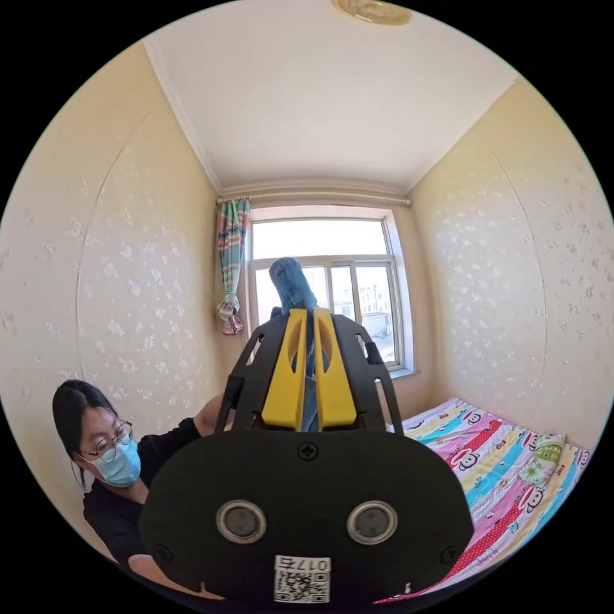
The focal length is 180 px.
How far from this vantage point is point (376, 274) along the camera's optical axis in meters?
1.715

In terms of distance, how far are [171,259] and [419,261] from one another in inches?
79.22

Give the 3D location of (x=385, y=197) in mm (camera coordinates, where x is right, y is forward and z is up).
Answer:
(835, 1489, 1191)

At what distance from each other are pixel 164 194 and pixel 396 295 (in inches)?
78.96

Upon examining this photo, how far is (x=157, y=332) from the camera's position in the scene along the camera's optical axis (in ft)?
2.205

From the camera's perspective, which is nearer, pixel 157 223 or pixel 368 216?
pixel 157 223

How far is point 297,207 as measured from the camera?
1.485 m

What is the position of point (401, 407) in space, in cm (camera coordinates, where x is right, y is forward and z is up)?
(95.1, 144.6, -88.6)

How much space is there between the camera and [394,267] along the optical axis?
5.464 feet

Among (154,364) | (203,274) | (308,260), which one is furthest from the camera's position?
(308,260)

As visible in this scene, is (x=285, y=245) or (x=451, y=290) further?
(x=285, y=245)

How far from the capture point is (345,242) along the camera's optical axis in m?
1.704

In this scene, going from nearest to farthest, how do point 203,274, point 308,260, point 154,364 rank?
point 154,364 < point 203,274 < point 308,260

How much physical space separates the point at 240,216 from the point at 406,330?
6.044 feet

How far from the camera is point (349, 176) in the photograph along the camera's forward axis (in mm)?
1394

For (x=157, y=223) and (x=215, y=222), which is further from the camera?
(x=215, y=222)

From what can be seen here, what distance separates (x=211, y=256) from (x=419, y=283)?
6.208 feet

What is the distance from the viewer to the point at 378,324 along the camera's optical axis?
1.702 metres

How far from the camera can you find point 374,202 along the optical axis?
150.2 cm

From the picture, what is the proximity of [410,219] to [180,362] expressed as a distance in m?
2.302

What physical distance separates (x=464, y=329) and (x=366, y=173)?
5.358 feet

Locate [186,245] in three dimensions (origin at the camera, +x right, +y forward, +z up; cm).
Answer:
(-72.9, 93.7, 43.4)

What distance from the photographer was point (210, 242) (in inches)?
50.81
